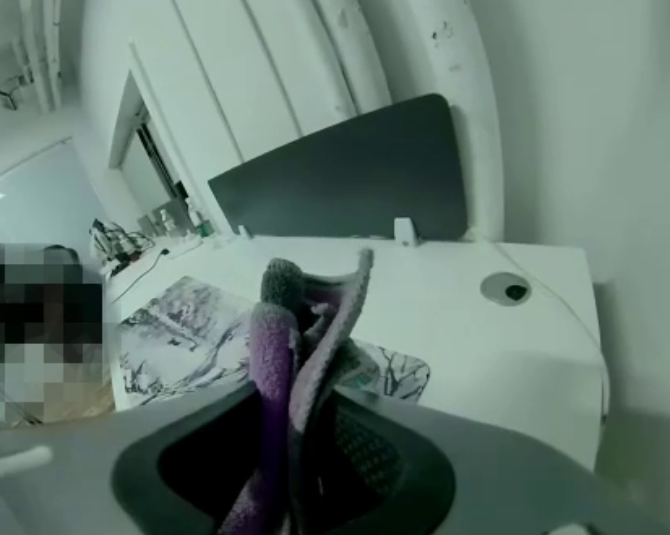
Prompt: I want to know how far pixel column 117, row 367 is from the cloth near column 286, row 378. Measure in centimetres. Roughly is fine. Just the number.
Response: 57

